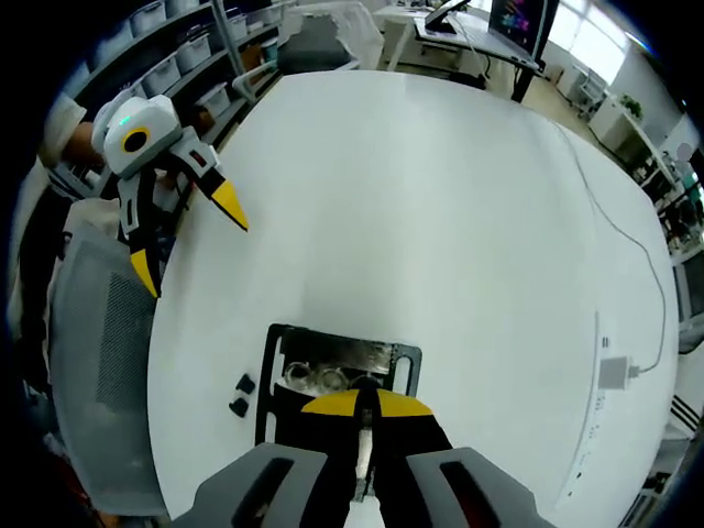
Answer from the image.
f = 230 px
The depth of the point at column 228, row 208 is 16.9 cm.
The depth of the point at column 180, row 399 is 17.8 cm.
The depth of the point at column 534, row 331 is 19.2 cm.
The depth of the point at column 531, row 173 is 25.2 cm.
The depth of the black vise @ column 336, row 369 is 14.6 cm.
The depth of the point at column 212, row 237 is 23.3 cm.
